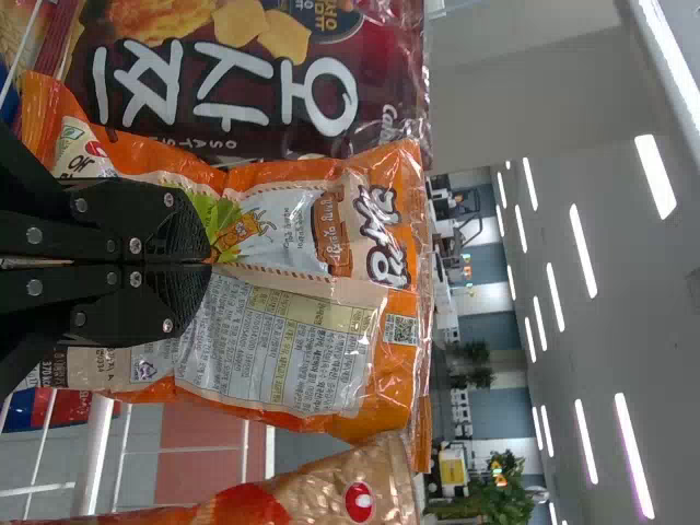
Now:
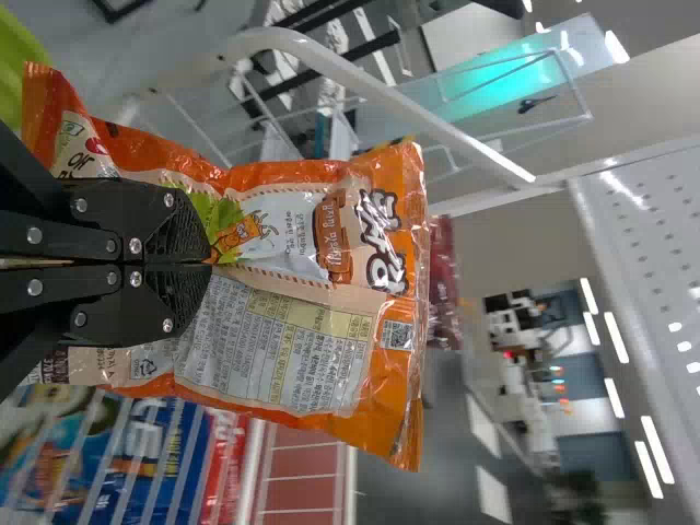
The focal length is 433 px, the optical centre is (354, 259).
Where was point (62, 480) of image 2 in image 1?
out of view
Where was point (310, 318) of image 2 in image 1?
moved
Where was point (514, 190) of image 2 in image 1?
out of view
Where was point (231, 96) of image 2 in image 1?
out of view
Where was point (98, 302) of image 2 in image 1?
on the gripper
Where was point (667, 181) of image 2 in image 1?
out of view
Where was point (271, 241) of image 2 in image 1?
moved
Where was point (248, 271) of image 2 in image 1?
moved
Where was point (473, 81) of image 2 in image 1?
out of view
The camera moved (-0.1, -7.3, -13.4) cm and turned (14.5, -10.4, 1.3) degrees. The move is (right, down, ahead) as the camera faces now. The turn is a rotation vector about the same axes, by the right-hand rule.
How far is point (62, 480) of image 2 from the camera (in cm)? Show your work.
Match in image 1: out of view, so can't triangulate
Depth by eye ≈ 34.6 cm
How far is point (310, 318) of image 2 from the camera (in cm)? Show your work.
Match in image 1: it moved, so can't triangulate
Depth by eye ≈ 15.9 cm
